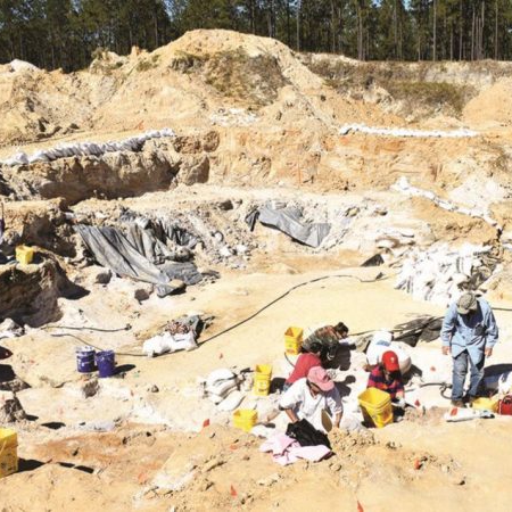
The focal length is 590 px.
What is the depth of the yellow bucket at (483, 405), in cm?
714.5
